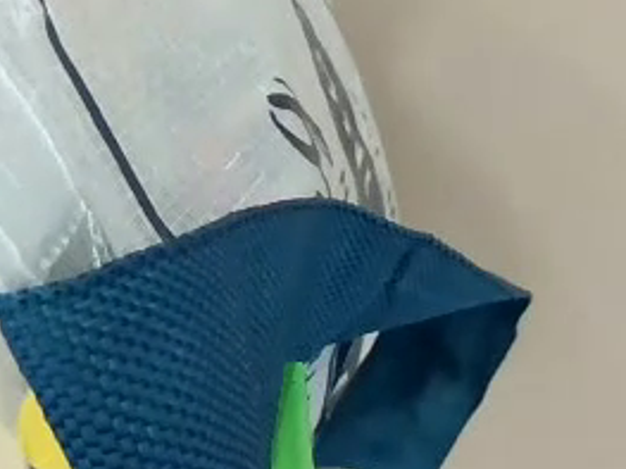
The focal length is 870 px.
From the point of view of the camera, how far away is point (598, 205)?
0.368 m

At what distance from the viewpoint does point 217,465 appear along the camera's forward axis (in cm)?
9.3

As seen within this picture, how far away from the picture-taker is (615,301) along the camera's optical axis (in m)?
0.379

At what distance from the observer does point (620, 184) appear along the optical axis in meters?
0.365

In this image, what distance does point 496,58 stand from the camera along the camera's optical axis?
352 millimetres

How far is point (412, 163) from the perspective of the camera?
0.366 metres

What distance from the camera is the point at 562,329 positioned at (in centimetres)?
38.3

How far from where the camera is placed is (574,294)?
0.379 meters

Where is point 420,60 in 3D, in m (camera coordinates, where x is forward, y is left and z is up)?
(0.354, -0.046, 0.071)

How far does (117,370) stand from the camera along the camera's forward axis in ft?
0.284
